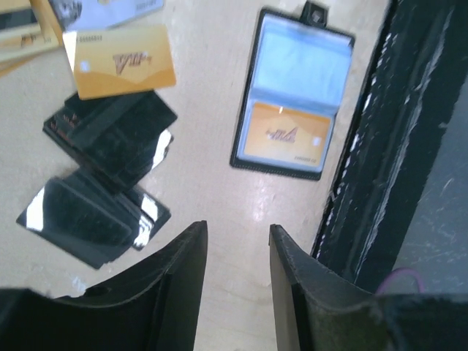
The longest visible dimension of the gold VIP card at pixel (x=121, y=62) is 8.4 cm.
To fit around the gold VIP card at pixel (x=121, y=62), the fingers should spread 5.5 cm.
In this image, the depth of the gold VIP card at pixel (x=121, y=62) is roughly 27.8 cm.
